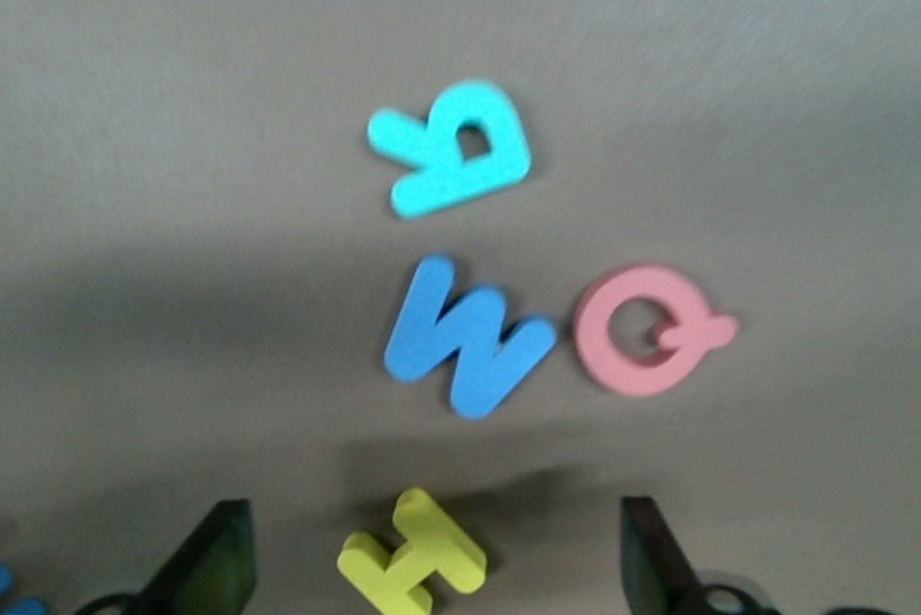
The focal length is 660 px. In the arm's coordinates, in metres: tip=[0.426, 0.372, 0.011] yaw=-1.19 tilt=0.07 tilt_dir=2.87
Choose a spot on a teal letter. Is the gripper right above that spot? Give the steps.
Teal letter: pixel (447, 144)
Going straight down, the gripper lands at: (443, 483)
Offset right in the picture: about 0.005 m
Offset up in the picture: about 0.090 m
Picture right, in the arm's axes = (cos(yaw), sin(yaw)) = (cos(-1.19), sin(-1.19)) = (0.372, -0.928)
Picture up, in the arm's axes = (-sin(yaw), cos(yaw)) = (0.928, 0.372)
Move = offset right * picture right + offset up * picture up = 0.005 * (0.372, -0.928) + 0.090 * (0.928, 0.372) = (0.085, 0.029) m
New position = tip + move = (0.426, 0.372) + (0.085, 0.029) = (0.511, 0.401) m
Length of the move = sqrt(0.085^2 + 0.029^2) = 0.090 m
Lined up (within 0.02 m)? 0.090 >= 0.02, so no
